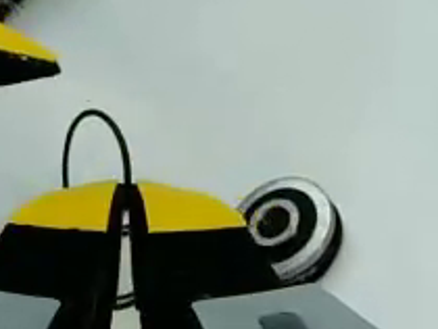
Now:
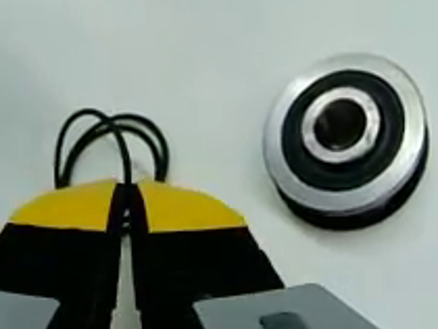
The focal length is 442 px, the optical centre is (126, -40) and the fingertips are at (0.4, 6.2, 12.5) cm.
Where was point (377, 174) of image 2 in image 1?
[297, 252]
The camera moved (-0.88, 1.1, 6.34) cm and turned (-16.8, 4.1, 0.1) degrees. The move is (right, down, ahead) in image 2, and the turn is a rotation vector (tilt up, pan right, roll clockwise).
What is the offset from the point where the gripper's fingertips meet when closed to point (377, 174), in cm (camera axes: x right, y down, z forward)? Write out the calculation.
Same point in image 1: (297, 252)
Lens distortion: large, but it has little effect on this depth
Without the rotation = (297, 252) rotated by (16.8, -4.1, -0.1) degrees = (243, 88)
Disparity in x = 243 - 377 = -134 px
Pixels from centre = 243 - 126 = 117 px
Depth = (focal length × move right - pixels from centre × move ahead) / disparity = (442 × (-0.88) - 117 × 6.34) / (-134) = (-388.96 - 741.78) / (-134) = -1130.74 / (-134) = 8.4 cm
Right of the camera ≈ 6.0 cm
Down from the camera ≈ 5.1 cm
Offset = (right, down, depth) - fingertips = (6.0, 5.1, 8.4) - (0.4, 6.2, 12.5) = (5.6, -1.1, -4.1) cm
Between the fingers? no
